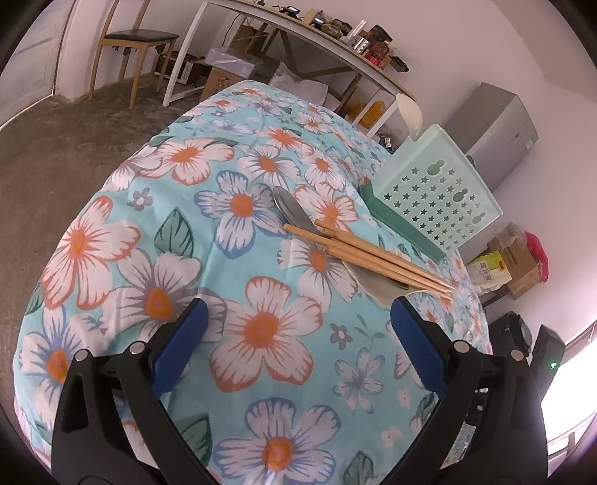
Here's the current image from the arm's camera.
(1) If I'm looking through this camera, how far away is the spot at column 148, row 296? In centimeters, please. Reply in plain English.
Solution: The depth is 8.9 centimetres.
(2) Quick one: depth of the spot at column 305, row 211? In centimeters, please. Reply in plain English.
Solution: Its depth is about 18.6 centimetres.
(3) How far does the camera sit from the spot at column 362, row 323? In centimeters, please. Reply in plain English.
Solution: Maybe 15.3 centimetres.
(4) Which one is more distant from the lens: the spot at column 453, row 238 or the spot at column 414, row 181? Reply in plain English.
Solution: The spot at column 453, row 238, I'd say.
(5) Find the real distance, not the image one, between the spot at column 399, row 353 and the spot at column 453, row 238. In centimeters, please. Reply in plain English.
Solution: ~22.6 centimetres
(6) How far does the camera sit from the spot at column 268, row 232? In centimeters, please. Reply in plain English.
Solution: Maybe 15.1 centimetres.
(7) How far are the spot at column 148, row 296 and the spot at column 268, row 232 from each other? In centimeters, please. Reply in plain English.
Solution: About 8.6 centimetres.
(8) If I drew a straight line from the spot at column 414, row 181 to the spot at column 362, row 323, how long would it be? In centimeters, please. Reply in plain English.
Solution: 18.3 centimetres or so.
